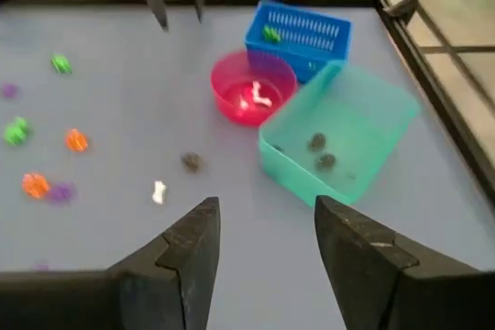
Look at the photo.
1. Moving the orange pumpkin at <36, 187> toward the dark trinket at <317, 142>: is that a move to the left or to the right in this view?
Right.
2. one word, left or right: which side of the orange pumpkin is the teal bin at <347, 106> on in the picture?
Right.
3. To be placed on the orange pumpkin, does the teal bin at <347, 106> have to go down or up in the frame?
Down.
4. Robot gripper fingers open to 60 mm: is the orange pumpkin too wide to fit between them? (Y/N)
N.
